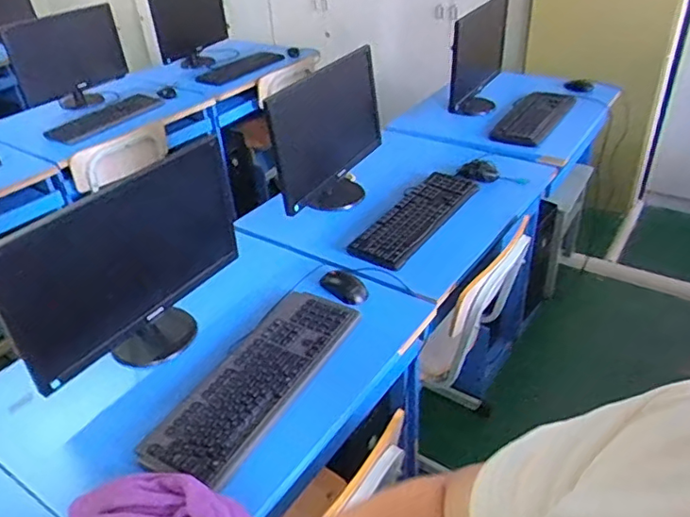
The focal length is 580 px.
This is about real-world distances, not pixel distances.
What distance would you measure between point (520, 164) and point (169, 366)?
113.8cm

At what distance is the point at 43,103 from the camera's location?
2417 mm

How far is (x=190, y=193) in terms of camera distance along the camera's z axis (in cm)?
110.4

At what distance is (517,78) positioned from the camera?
7.152 ft

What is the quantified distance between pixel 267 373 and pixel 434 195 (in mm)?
739

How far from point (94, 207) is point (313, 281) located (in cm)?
49.2

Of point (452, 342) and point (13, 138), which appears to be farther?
point (13, 138)

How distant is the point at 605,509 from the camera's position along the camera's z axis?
0.259 meters

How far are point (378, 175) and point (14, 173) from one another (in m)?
1.221

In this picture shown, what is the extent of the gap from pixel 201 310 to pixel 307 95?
64.2 cm

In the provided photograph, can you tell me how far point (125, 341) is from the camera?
109.5 cm

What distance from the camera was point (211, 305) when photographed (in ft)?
3.958

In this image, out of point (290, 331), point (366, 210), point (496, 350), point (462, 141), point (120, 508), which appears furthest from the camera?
point (496, 350)

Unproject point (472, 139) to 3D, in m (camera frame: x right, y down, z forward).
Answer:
(0.415, -0.389, 1.879)

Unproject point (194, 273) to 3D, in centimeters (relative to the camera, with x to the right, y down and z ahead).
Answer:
(-30.4, 3.0, 117.0)

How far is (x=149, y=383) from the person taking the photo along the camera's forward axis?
1.063 m

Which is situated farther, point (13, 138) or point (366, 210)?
point (13, 138)

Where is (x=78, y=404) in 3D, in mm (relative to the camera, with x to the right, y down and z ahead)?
(-467, 256, 1013)

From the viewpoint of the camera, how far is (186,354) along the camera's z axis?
1.131m

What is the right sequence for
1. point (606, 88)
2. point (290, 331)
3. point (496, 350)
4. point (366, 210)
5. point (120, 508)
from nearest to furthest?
point (120, 508) → point (290, 331) → point (366, 210) → point (496, 350) → point (606, 88)

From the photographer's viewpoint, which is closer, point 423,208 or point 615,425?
point 615,425

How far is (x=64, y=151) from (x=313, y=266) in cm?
126.7

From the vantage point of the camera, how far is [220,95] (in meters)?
2.482
